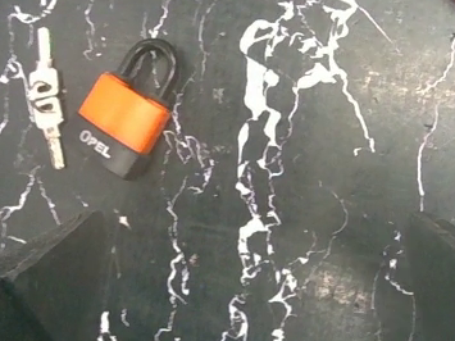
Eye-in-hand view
If the image were flipped left-to-right, on which side of the key at x=44, y=89 would the padlock be, left or right?
Left.

If a card slides sideways across the lens and the key at x=44, y=89 is still visible after the padlock is hidden, which side did the card come from, right or left?
Right.

